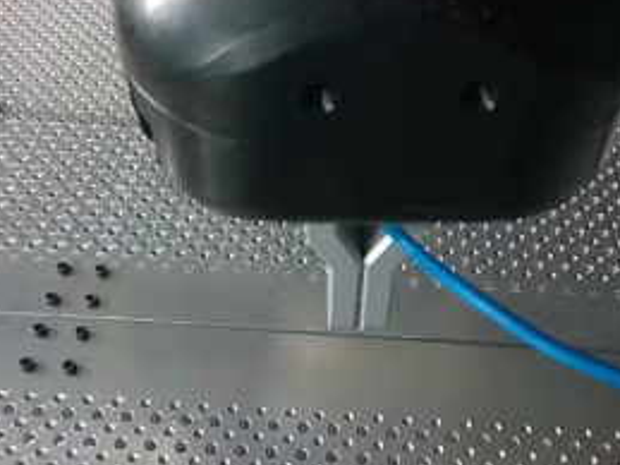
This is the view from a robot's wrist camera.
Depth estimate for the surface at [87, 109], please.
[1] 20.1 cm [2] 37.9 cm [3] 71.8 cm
3

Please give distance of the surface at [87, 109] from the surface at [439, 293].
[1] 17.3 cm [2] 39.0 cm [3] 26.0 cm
2

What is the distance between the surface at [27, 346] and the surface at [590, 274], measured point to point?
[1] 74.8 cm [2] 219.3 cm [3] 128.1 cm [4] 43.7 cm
4

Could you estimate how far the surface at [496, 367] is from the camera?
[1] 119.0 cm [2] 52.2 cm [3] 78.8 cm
2

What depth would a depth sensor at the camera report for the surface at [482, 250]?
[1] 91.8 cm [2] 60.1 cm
2

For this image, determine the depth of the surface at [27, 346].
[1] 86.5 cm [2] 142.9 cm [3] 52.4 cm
3

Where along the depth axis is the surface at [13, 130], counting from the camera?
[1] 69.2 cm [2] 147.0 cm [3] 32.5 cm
1

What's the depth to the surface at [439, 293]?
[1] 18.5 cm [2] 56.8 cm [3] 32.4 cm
2

